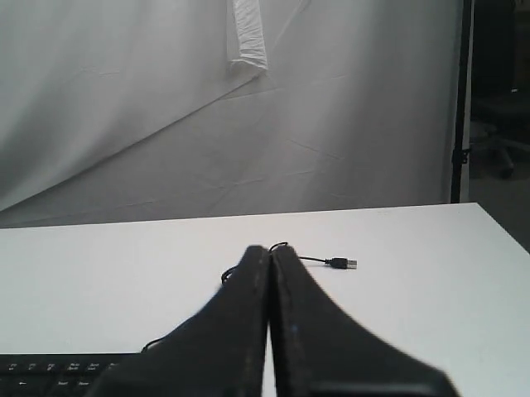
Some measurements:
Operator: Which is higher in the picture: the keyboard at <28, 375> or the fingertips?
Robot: The fingertips
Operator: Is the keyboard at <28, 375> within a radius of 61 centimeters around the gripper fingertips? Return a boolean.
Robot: True
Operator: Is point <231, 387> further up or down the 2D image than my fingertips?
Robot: Down
